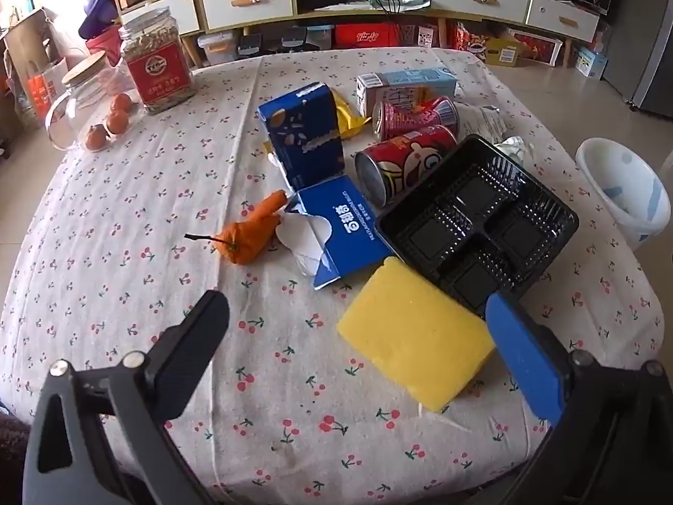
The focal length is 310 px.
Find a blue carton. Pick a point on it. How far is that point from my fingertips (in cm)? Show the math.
Where the fingertips would meet: at (355, 287), depth ~ 13.1 cm
Blue carton: at (301, 121), depth ~ 23.4 cm
Forward = object depth - fingertip depth = 23.4 - 13.1 = 10.3 cm
Right of the fingertips ~ -4.4 cm
Down from the fingertips ~ -10.2 cm
Total distance = sqrt(forward**2 + right**2 + down**2) = sqrt(10.3**2 + (-4.4)**2 + (-10.2)**2) = 15.1 cm
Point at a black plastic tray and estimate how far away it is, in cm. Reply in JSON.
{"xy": [478, 227], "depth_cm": 20.6}
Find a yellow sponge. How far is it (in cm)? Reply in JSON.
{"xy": [423, 340], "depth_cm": 15.9}
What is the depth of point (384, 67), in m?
0.440
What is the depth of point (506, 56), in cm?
113.9
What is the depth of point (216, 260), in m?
0.232
